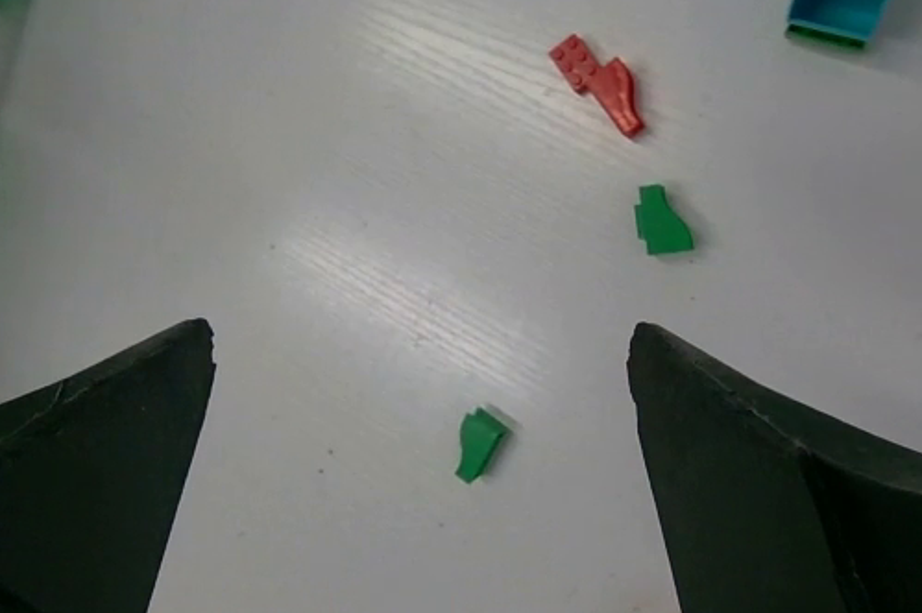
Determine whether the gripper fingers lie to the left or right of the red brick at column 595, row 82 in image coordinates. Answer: left
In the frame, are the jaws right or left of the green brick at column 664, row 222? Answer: left
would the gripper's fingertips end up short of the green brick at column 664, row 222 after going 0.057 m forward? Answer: yes
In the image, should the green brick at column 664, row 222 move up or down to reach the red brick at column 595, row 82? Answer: up
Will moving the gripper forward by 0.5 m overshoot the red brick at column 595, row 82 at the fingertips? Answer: yes
